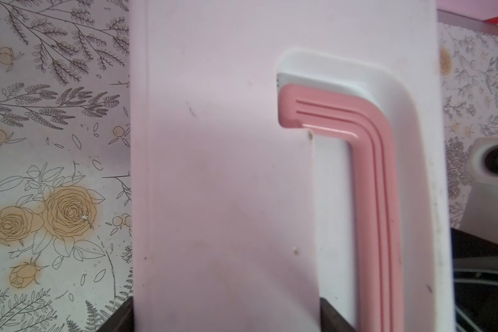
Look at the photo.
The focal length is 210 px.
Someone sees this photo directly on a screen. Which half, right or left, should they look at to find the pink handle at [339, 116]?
right
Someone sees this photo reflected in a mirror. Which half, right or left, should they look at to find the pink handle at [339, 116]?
left
